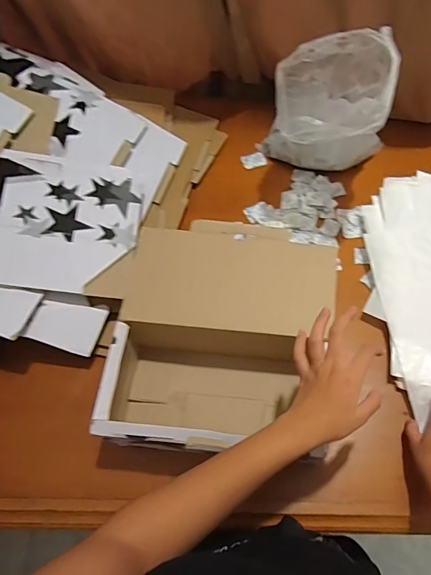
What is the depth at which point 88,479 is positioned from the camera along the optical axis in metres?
0.609

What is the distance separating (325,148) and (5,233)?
0.496m

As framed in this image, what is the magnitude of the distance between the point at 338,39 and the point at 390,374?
445 mm

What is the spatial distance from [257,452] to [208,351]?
249 mm

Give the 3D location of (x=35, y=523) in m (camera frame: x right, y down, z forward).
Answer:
(-0.234, 0.320, 0.560)

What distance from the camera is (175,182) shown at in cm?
77.0

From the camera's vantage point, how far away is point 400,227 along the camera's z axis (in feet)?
2.197

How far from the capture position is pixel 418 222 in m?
0.671

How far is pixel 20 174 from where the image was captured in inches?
26.76

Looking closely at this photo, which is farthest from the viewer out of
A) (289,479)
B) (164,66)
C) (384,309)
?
(164,66)

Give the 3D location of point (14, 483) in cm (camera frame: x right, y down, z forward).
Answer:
(-27.8, 28.7, 61.2)

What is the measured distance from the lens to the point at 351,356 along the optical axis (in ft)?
1.361

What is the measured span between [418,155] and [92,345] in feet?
2.222

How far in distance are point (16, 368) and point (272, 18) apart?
0.669 m

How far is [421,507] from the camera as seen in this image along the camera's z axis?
0.482m

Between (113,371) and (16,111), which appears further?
(16,111)

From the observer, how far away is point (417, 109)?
758mm

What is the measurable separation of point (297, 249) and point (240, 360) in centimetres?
18.8

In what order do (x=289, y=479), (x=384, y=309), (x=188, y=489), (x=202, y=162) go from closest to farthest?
(x=188, y=489) < (x=289, y=479) < (x=384, y=309) < (x=202, y=162)

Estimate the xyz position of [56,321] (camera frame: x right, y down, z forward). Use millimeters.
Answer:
(-210, 57, 625)

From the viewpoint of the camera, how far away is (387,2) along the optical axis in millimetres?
641

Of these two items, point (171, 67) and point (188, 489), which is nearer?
point (188, 489)

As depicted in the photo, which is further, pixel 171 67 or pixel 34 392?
pixel 171 67
